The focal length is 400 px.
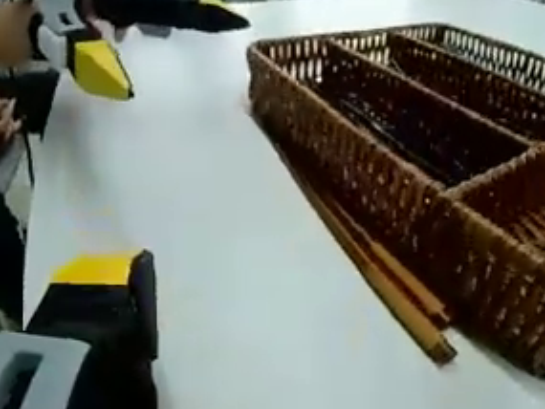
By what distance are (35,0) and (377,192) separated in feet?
0.873

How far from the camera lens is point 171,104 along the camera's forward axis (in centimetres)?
37.2

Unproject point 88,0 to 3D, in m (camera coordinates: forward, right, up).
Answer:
(0.276, -0.158, 0.150)

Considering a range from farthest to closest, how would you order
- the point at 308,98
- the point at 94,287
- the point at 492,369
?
the point at 308,98 → the point at 492,369 → the point at 94,287

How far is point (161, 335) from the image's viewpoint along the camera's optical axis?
17.4 cm

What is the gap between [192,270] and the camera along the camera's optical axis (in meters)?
0.207

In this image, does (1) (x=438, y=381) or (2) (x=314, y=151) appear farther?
(2) (x=314, y=151)

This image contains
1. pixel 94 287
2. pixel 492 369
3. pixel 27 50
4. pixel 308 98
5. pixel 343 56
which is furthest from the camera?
pixel 343 56

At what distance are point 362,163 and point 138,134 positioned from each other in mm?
199

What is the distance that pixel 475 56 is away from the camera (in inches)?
15.07

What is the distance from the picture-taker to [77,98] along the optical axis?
38.4cm

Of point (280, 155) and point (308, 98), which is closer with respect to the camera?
point (308, 98)

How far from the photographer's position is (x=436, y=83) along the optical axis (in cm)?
35.2

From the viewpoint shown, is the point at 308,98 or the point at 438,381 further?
the point at 308,98

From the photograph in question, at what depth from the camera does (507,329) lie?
14.2 cm

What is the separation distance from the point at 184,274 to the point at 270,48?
0.778 ft

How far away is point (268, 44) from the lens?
34.9 cm

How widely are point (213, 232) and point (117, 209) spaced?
0.067m

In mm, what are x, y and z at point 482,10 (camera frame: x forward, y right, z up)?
(745, 473, 423)

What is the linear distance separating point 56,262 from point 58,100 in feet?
0.817

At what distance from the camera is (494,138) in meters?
0.215

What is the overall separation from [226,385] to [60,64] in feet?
0.654

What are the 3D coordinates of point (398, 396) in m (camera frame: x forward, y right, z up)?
(0.144, 0.044, -0.080)
